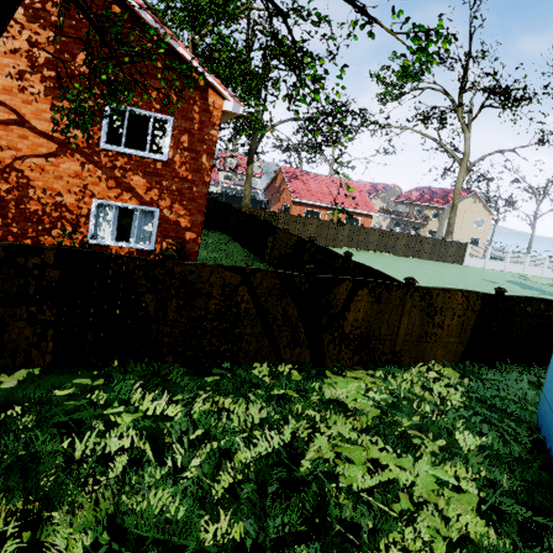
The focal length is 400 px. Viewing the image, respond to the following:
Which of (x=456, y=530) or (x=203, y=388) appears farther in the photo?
(x=203, y=388)

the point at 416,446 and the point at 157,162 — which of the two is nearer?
the point at 416,446

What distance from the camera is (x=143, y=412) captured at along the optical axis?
24.0 ft

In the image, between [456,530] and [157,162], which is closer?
[456,530]

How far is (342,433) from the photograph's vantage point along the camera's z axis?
742 centimetres

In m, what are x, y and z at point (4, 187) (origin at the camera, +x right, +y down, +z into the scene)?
(-7.89, -2.66, 11.58)

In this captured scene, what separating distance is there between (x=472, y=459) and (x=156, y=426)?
5632 mm

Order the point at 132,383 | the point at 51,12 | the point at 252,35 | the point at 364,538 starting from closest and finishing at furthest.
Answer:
the point at 364,538, the point at 132,383, the point at 51,12, the point at 252,35

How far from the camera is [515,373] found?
11.9m

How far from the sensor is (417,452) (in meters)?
7.30

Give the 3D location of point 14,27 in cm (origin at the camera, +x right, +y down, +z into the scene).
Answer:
(-726, -693, 1056)

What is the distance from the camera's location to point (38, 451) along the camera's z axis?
5.84 metres

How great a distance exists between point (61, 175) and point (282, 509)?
1105 cm

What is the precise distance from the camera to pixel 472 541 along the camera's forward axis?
5897mm

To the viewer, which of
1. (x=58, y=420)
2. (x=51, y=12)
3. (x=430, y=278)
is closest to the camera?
(x=58, y=420)

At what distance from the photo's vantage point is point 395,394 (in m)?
9.57

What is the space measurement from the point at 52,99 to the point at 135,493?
1096 centimetres

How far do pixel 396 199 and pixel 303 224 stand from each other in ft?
130

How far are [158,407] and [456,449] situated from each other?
548 centimetres

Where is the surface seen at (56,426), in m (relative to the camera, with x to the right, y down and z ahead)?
(-3.51, 2.35, 6.76)

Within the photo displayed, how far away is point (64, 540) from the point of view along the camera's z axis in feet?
16.6

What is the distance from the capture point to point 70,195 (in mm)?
12193

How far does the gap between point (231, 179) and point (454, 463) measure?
232ft
